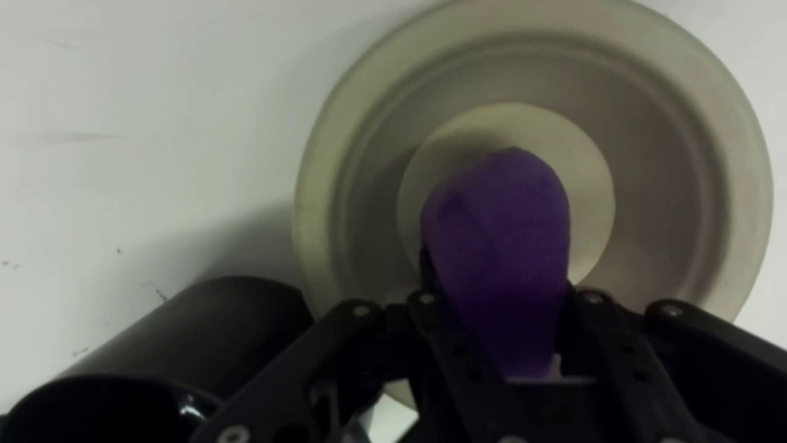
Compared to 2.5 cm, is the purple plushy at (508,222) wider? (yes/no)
yes
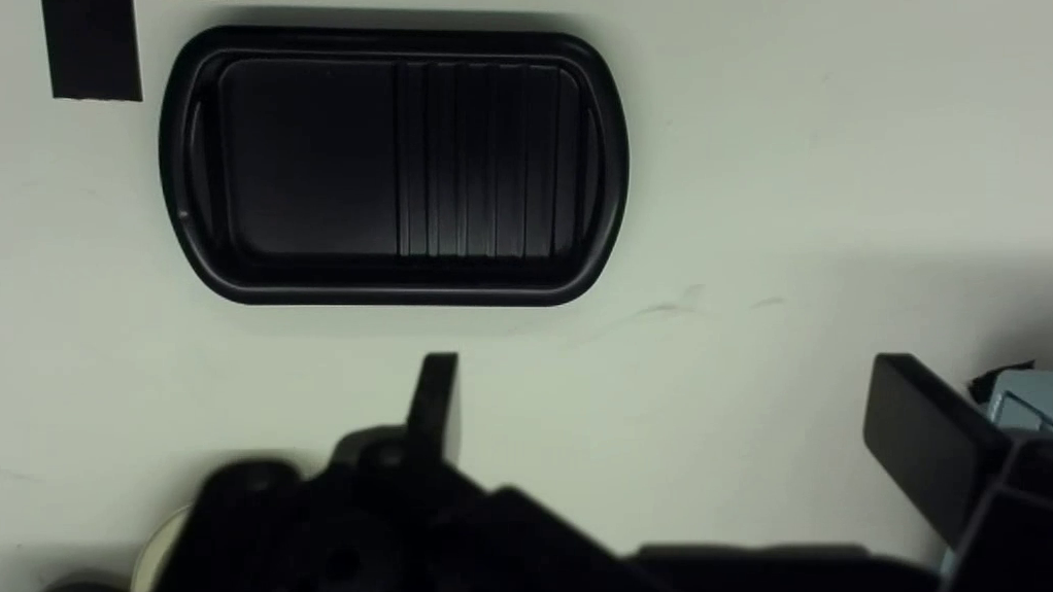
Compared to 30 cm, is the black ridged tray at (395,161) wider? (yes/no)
no
